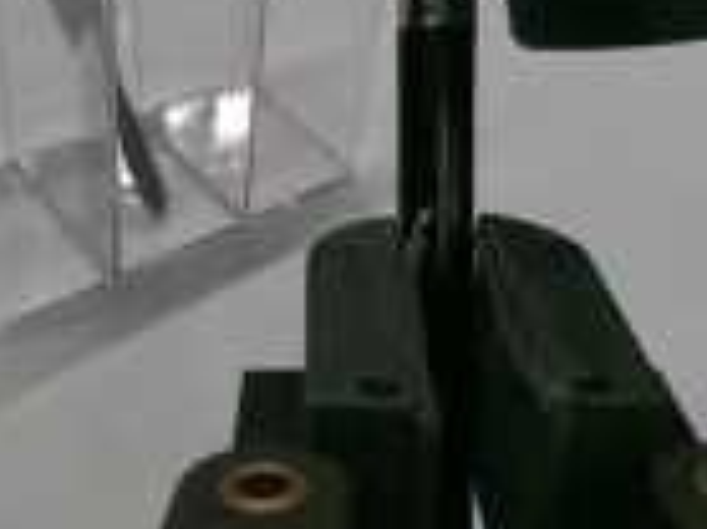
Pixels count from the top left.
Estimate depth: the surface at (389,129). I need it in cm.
I'd say 34.7 cm.

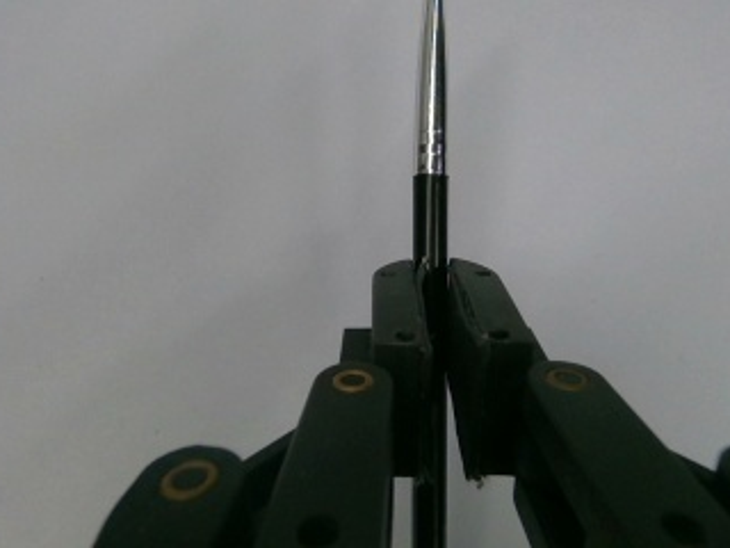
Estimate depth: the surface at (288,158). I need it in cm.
I'd say 15.2 cm.

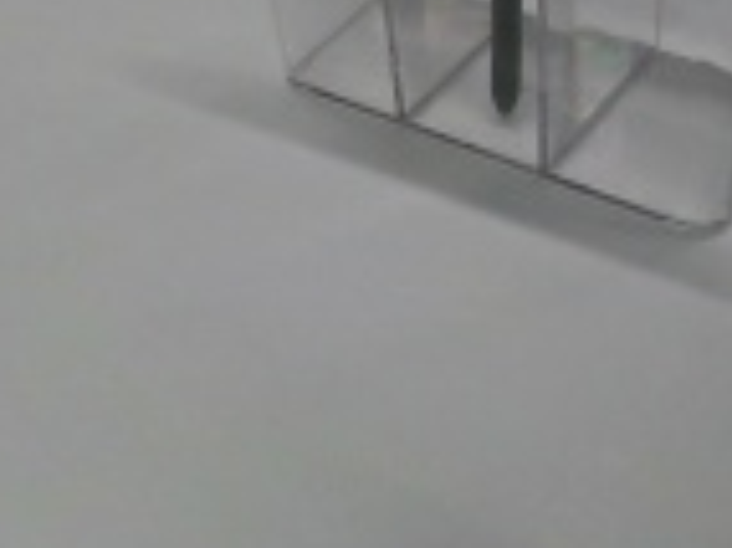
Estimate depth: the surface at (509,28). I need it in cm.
I'd say 24.2 cm.

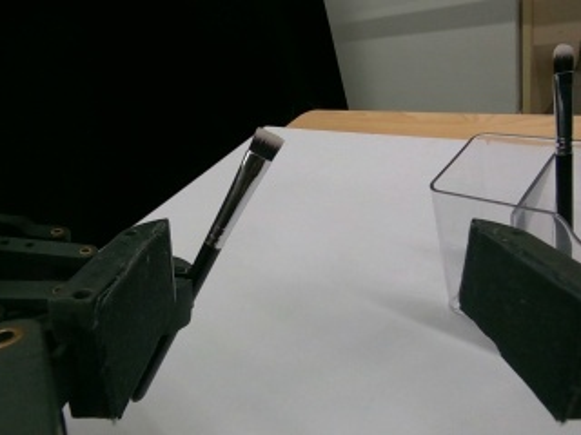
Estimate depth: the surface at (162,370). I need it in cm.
I'd say 30.2 cm.

